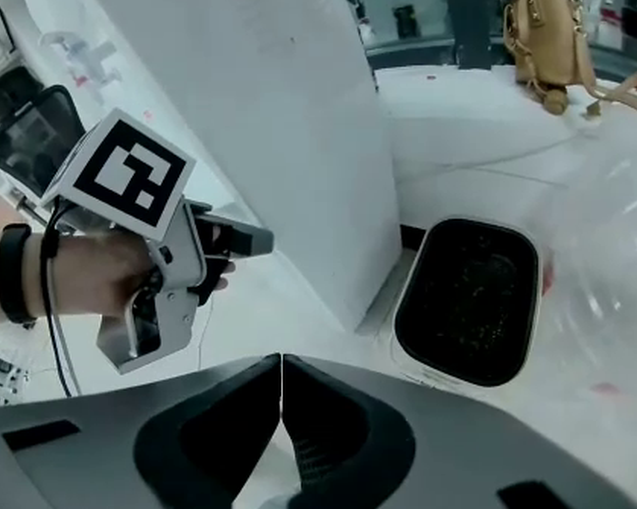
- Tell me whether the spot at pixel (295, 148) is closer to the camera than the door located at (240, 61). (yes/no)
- No.
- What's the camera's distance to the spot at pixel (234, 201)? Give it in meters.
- 0.213 meters.
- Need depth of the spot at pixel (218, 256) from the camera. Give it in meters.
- 0.169 meters.
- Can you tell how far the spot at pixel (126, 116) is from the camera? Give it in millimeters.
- 92 millimeters.
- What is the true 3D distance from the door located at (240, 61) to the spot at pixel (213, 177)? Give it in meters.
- 0.106 meters.
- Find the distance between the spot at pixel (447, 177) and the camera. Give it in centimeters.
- 38.6 centimeters.
